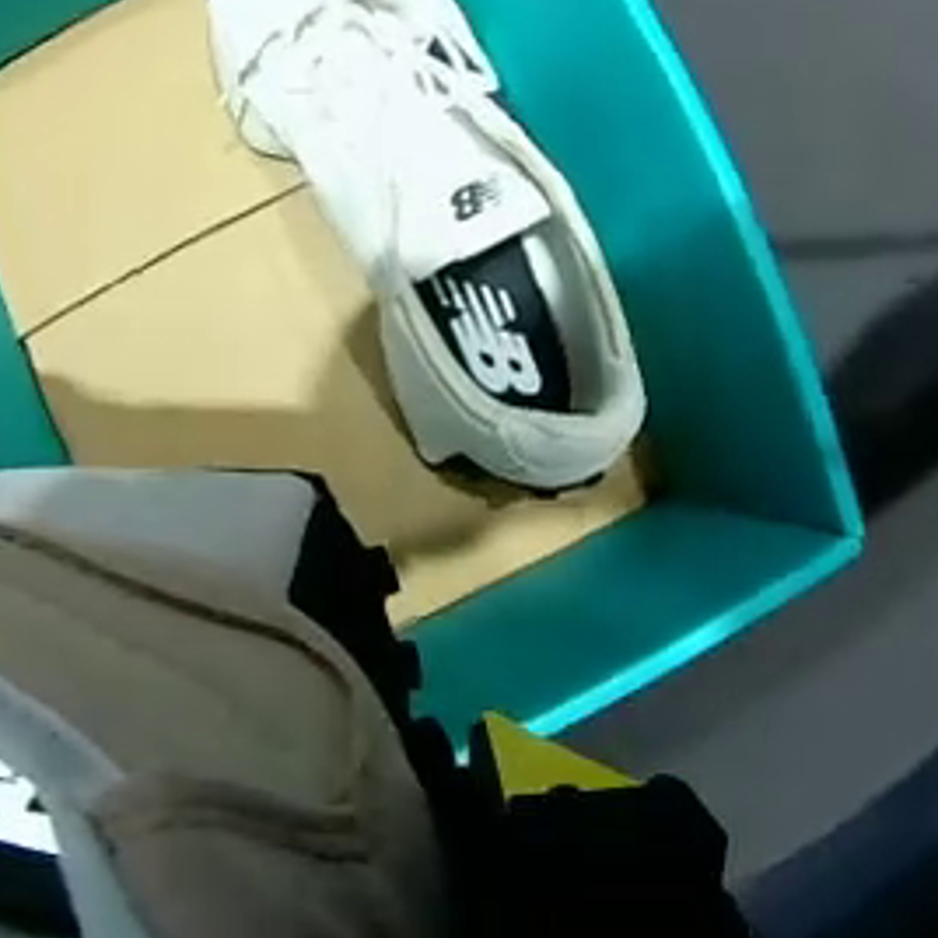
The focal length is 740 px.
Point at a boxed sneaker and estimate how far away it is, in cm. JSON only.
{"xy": [425, 190], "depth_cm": 23.5}
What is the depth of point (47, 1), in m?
0.27
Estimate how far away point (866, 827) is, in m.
1.30
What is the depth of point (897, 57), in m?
0.35
